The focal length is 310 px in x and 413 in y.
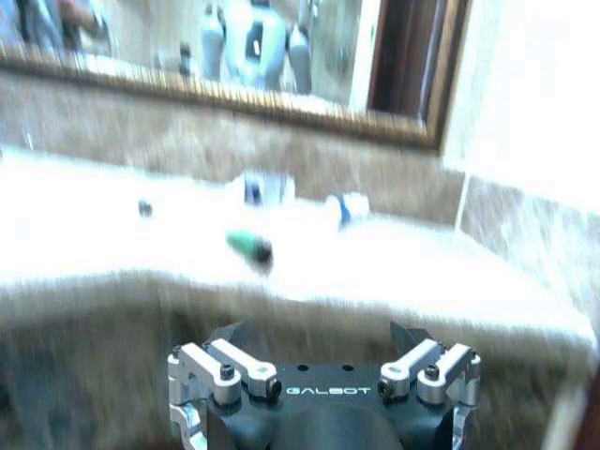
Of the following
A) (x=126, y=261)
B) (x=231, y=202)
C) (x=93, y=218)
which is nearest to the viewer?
(x=126, y=261)

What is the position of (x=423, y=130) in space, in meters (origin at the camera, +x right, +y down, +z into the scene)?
(0.279, -0.173, 0.699)

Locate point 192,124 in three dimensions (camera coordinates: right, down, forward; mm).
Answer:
(-252, -184, 701)

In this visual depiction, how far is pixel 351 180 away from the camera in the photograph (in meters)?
0.731

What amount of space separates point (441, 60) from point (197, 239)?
59.1 cm

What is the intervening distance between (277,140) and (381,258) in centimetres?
34.0

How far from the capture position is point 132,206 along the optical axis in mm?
522

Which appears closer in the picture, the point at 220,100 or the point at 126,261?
the point at 126,261

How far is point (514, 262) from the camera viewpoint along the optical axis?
0.556 m

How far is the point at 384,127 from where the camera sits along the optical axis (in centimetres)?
69.7

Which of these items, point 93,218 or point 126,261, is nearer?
point 126,261

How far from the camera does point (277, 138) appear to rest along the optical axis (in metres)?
0.710

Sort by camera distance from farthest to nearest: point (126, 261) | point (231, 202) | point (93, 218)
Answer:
1. point (231, 202)
2. point (93, 218)
3. point (126, 261)

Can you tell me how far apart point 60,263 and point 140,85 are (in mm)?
441

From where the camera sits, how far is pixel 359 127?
701mm

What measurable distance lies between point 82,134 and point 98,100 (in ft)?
0.236

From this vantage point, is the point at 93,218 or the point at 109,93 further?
the point at 109,93

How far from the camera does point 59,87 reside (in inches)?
26.70

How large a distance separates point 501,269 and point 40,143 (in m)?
0.999

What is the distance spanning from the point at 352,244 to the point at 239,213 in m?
0.219

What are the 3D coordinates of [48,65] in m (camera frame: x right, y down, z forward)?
(-0.553, -0.271, 0.661)

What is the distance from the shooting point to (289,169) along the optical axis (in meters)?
0.724

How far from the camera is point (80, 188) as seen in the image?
0.559 metres
